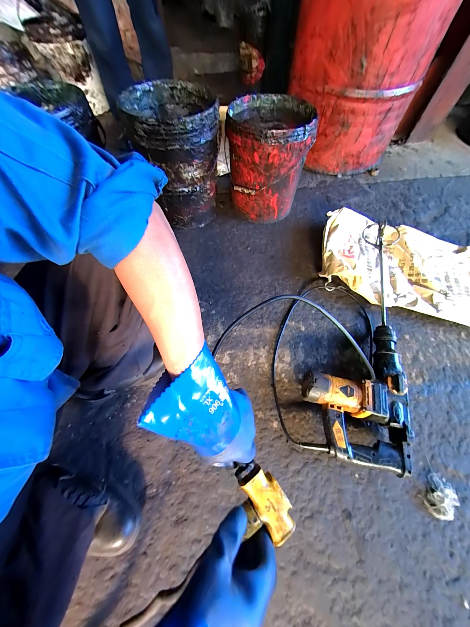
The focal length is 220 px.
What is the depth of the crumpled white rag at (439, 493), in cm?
49.9
